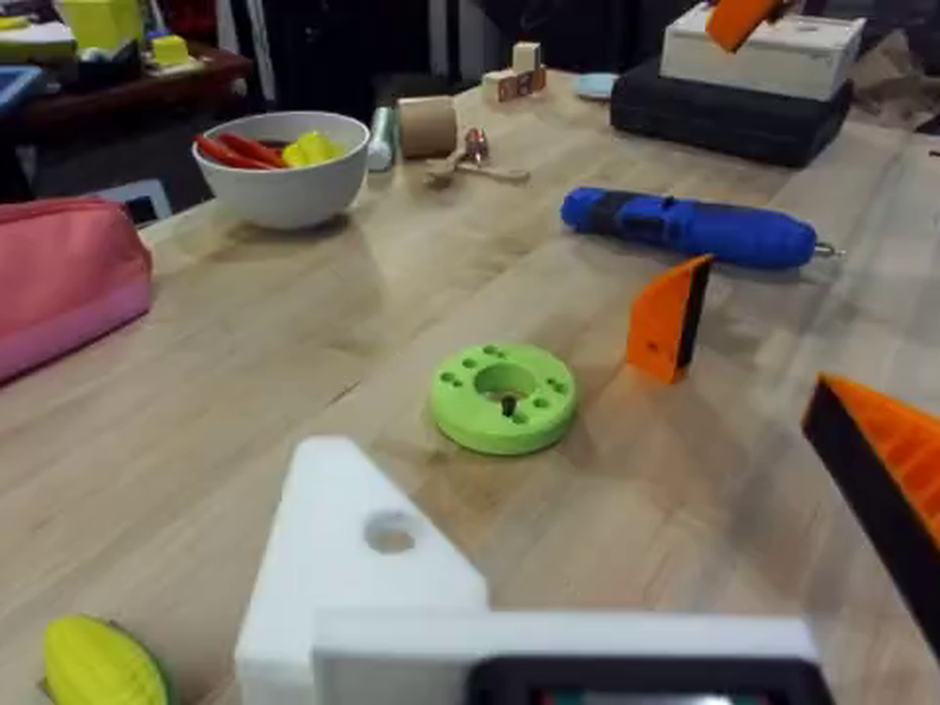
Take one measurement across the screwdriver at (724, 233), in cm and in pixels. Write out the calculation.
True size ≈ 22.5 cm
Endpoints: (563, 212), (839, 249)
Apparent size = √((839 - 563)² + (249 - 212)²) = 278 px
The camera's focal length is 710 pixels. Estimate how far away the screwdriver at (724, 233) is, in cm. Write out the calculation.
Depth = focal length × true size / apparent size = 710 × 22.5 / 278 = 57.5 cm
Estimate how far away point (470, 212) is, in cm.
67.4
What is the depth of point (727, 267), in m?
0.581
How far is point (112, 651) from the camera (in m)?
0.282
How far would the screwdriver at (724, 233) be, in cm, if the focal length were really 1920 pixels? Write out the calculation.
Depth = focal length × true size / apparent size = 1920 × 22.5 / 278 = 155.4 cm
